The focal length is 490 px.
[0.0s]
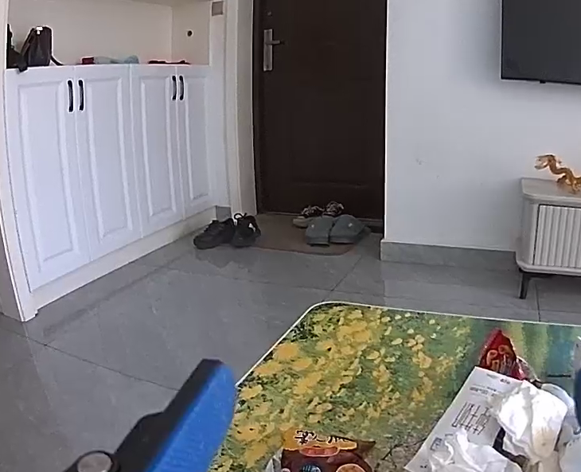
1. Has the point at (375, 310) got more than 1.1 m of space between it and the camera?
Nope.
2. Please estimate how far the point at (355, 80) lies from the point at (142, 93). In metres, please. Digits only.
1.16
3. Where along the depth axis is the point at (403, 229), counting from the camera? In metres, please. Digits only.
2.12
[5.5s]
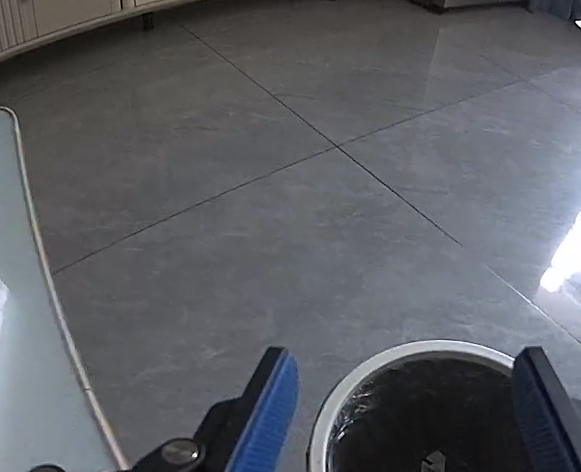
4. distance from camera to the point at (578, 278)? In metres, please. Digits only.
0.83
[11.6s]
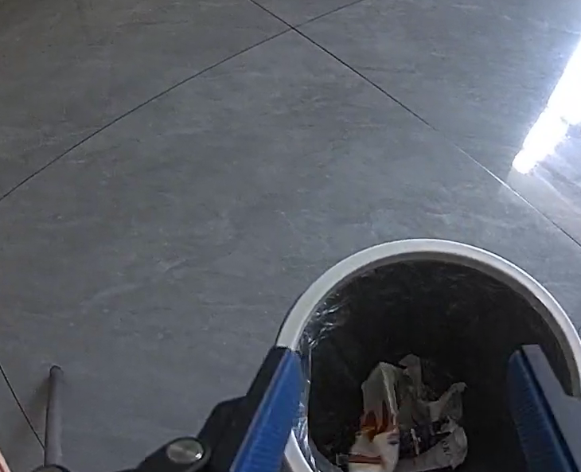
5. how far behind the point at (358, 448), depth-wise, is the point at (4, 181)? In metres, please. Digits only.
0.35
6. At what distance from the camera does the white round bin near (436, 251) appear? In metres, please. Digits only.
0.38
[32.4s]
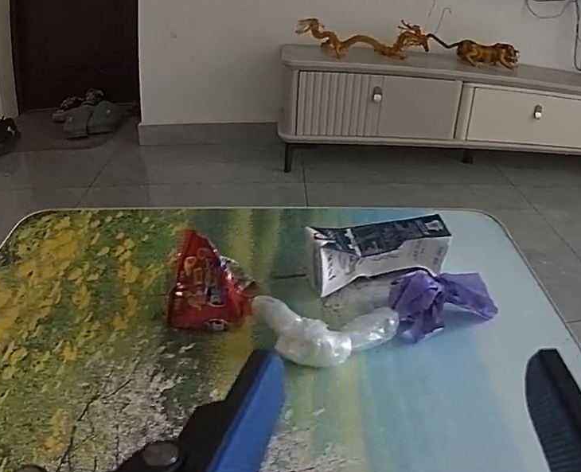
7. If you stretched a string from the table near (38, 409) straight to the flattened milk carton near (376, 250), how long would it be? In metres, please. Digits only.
0.31
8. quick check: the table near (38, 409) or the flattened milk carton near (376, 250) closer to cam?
table
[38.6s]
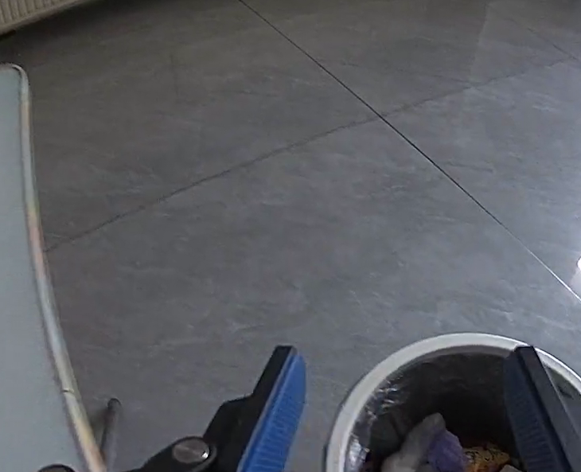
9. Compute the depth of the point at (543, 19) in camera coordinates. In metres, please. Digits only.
1.48
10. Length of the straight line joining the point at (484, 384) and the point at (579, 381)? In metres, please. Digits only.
0.09
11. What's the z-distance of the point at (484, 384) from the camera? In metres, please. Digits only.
0.42
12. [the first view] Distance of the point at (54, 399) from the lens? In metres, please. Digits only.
1.28
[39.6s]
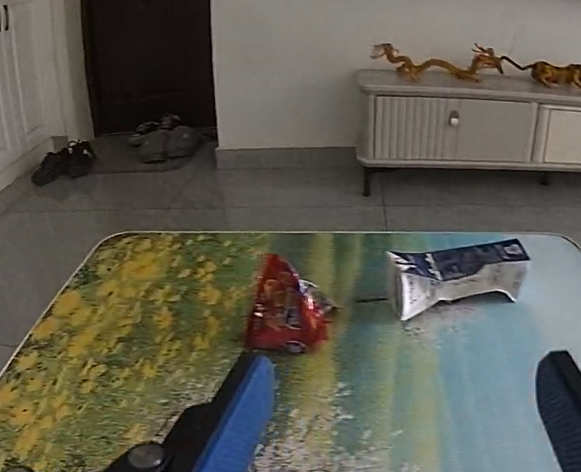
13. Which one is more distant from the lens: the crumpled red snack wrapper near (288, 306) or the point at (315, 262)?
point at (315, 262)
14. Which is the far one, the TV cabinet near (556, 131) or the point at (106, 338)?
TV cabinet near (556, 131)
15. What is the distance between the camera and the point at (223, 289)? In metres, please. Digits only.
0.49
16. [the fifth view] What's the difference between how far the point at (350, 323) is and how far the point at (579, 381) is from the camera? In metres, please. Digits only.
0.36
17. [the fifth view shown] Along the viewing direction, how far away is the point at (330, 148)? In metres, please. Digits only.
0.97
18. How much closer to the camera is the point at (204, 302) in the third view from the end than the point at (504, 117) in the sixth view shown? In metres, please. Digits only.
1.15
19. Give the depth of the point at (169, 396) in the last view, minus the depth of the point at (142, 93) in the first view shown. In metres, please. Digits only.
-1.88
